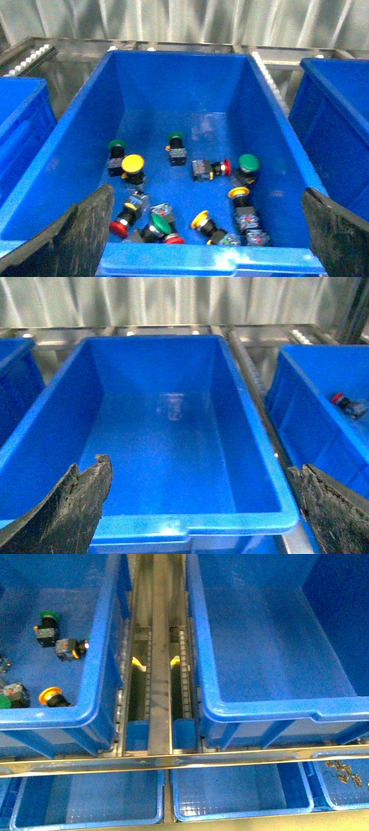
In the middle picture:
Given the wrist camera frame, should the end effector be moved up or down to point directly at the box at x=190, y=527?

To aim directly at the box at x=190, y=527, the end effector must shift, in its own camera frame, down.

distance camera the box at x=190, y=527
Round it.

Seen from the camera, the box at x=190, y=527 lies at a depth of 0.22 m.

